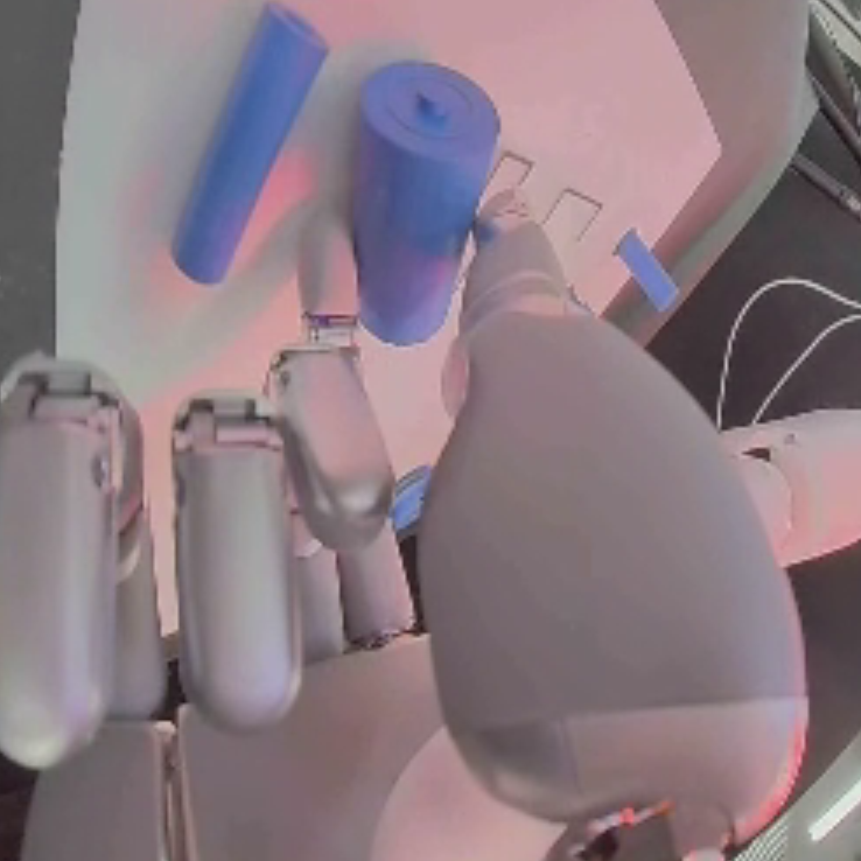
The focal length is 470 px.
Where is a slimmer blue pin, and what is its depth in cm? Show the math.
Pixel: (253, 148)
Opposite edges: (188, 273), (301, 17)
Apparent size = √((301 - 188)² + (273 - 17)²) = 280 px
Real size ≈ 5.0 cm
Distance from the camera = focal length · real size / apparent size = 470 · 5.0 / 280 = 8.4 cm
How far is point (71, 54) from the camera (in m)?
0.07
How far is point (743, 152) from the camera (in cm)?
35.3
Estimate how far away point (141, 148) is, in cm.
8.5
